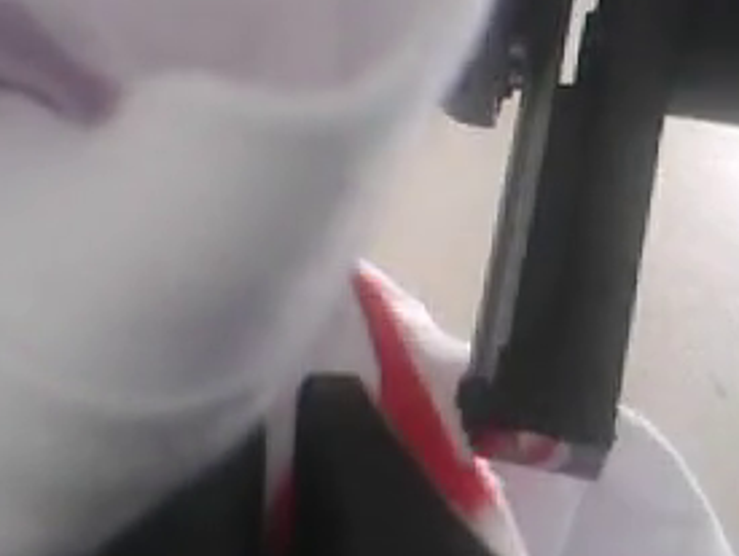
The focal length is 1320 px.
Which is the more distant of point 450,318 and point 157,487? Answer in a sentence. Point 450,318 is the more distant one.
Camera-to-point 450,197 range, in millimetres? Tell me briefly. 306 mm, roughly.
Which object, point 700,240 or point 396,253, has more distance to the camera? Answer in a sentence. Point 700,240, it's more distant.
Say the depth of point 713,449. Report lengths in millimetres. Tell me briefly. Approximately 330 mm.
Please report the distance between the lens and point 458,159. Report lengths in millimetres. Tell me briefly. Looks like 312 mm.
